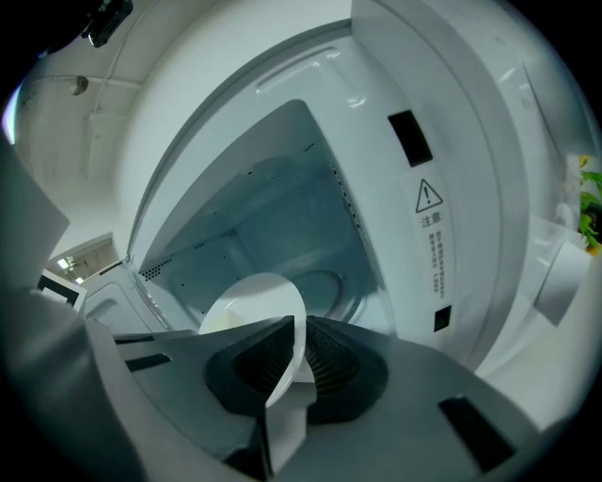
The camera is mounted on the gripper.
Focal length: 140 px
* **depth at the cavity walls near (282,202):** 325 mm.
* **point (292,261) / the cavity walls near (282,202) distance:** 154 mm.
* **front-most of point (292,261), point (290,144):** Point (290,144).
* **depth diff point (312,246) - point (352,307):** 184 mm.
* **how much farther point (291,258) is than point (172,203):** 302 mm.
